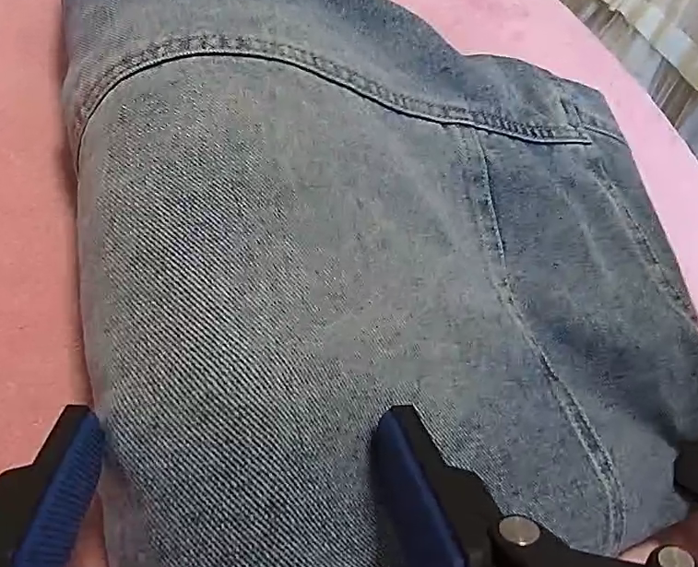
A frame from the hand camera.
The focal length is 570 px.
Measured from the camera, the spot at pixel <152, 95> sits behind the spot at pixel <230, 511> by 54 mm.
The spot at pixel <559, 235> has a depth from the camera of 231 mm.
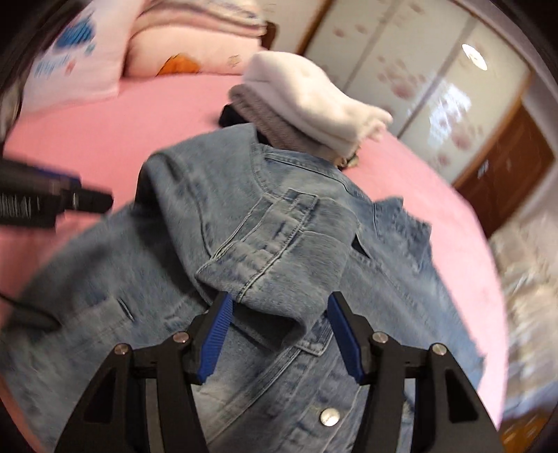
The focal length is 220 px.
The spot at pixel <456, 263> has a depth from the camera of 409 mm.
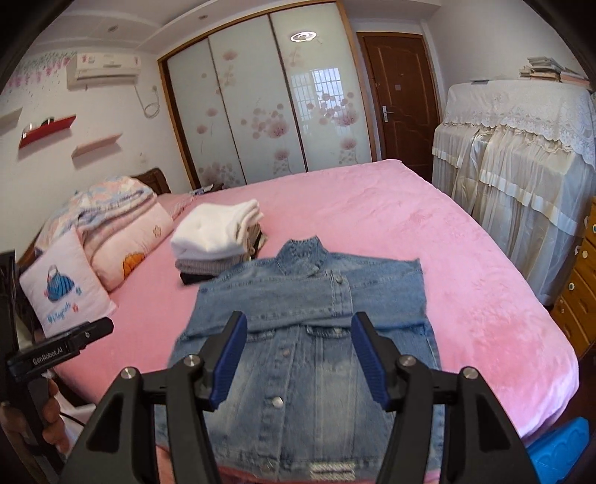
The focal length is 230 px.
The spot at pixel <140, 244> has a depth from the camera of 948 mm.
